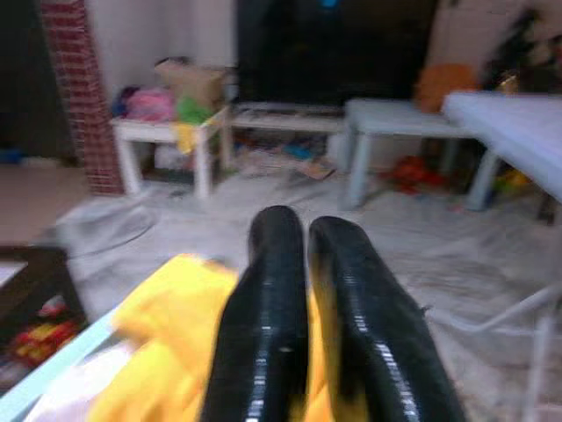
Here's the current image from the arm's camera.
**Question:** Please tell me the depth of the surface at column 410, row 307 as seen from the camera.
[A] 67mm
[B] 117mm
**Answer:** [A]

**Question:** I need the depth offset of the surface at column 79, row 361 relative to the surface at column 344, row 228, please.
[A] 111mm
[B] 436mm
[C] 220mm
[D] 863mm
**Answer:** [C]

**Question:** Give an estimate of the distance between the surface at column 344, row 228 and the surface at column 171, row 323.
[A] 120mm
[B] 258mm
**Answer:** [B]

**Question:** Between the surface at column 126, row 341 and the surface at column 534, row 164, which is at greater depth?
[A] the surface at column 534, row 164
[B] the surface at column 126, row 341
**Answer:** [A]

**Question:** What's the camera depth reading for the surface at column 82, row 366?
[A] 202mm
[B] 301mm
**Answer:** [B]

**Question:** Between the surface at column 410, row 307 and the surface at column 82, row 366, what's the distance?
[A] 1331mm
[B] 658mm
[C] 326mm
**Answer:** [C]

